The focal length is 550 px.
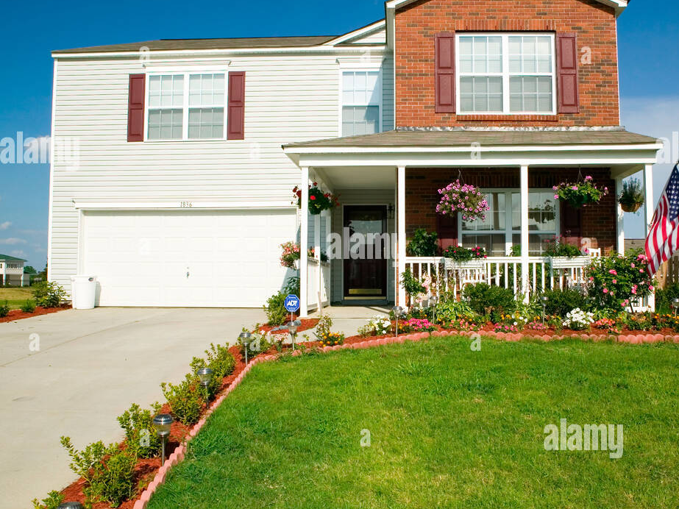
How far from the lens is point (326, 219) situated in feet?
43.3

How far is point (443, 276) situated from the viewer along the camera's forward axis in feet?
31.5

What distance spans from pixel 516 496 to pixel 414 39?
10.3m

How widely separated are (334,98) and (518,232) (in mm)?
5568

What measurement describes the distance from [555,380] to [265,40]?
40.5ft

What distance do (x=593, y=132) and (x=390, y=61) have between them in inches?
201

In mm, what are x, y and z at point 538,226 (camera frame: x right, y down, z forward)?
(4029, -553, 10877)

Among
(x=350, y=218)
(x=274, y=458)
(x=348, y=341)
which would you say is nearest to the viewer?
(x=274, y=458)

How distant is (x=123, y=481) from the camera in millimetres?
3600

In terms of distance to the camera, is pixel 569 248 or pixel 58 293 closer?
pixel 569 248

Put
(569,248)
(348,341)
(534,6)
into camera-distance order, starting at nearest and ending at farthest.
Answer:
(348,341)
(569,248)
(534,6)

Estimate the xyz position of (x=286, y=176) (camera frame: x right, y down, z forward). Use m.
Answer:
(-1.24, -1.83, 13.17)

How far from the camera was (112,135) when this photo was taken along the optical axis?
13.7 m

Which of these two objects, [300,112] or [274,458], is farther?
[300,112]

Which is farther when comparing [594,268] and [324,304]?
[324,304]

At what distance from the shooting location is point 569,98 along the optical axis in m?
11.1

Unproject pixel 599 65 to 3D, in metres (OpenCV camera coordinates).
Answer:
(5.35, -3.88, 11.16)

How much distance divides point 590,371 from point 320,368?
2984mm

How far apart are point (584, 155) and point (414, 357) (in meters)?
5.30

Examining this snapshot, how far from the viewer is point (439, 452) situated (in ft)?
13.3

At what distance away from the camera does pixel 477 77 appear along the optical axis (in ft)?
37.4

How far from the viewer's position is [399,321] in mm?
8189

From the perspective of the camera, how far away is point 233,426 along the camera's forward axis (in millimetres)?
4643
